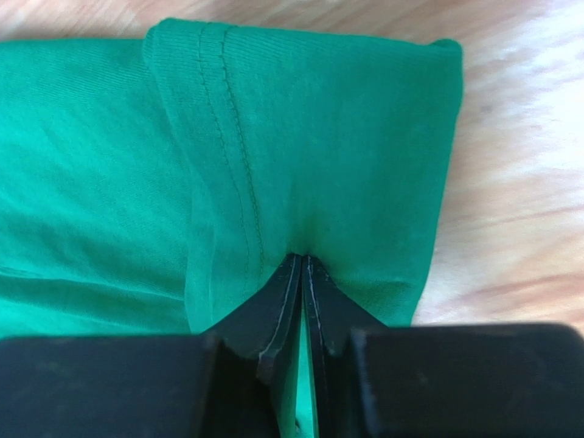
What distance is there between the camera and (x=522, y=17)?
8.9 centimetres

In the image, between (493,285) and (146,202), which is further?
(146,202)

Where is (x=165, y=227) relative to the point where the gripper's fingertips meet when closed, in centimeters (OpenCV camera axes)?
(-5.9, -1.3, 1.8)

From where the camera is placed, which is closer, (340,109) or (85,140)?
(340,109)

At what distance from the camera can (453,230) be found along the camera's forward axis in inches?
5.00

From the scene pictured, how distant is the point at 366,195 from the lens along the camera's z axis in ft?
0.409

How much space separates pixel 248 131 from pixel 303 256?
47 millimetres

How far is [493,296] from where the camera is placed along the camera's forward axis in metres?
0.136

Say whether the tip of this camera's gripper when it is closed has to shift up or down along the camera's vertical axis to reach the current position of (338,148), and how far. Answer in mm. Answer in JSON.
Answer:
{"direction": "up", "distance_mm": 38}

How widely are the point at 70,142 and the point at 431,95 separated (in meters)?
0.135

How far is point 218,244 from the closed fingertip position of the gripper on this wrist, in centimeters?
3.5

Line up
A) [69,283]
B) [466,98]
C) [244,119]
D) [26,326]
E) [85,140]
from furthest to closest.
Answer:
[26,326], [69,283], [85,140], [244,119], [466,98]

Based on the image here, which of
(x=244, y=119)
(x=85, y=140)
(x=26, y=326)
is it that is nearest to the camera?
(x=244, y=119)

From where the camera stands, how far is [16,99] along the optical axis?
0.494 feet

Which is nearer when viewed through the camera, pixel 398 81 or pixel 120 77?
pixel 398 81

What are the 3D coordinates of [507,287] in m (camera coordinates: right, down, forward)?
(0.074, 0.024, 0.132)

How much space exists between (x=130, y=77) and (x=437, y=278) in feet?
0.417

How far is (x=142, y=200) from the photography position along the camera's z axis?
0.163m

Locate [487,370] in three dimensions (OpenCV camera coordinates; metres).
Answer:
(0.016, 0.012, 0.031)

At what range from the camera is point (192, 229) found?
0.160 m

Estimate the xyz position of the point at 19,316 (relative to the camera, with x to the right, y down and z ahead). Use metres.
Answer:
(-0.166, 0.059, 0.244)

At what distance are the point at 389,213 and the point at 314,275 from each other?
32 mm

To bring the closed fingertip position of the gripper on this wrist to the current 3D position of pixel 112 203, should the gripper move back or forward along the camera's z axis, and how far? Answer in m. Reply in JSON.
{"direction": "forward", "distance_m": 0.020}

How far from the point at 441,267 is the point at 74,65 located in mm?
145

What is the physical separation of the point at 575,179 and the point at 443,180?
0.115 ft

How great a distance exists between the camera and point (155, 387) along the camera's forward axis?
0.032 m

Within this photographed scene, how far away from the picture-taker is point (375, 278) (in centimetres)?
13.8
